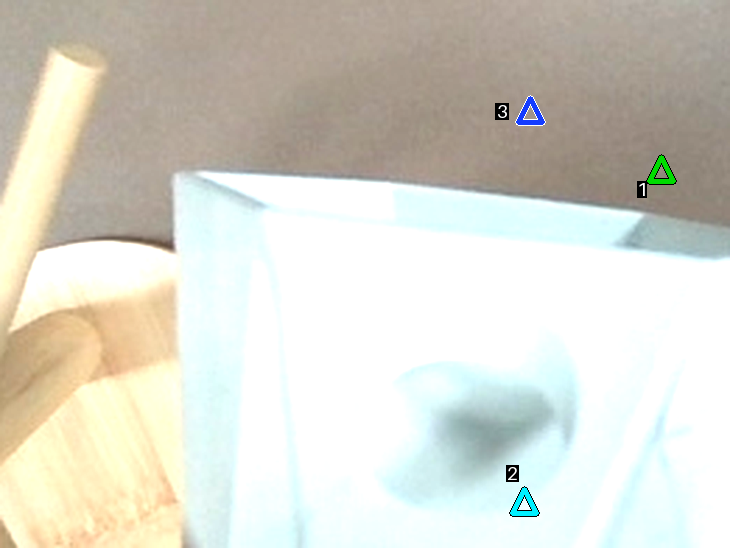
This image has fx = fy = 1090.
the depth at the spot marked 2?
Looks like 4.2 inches.
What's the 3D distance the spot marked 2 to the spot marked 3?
Roughly 11.3 inches.
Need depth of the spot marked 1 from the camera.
Roughly 15.1 inches from the viewpoint.
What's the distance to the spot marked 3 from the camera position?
Somewhere near 14.9 inches.
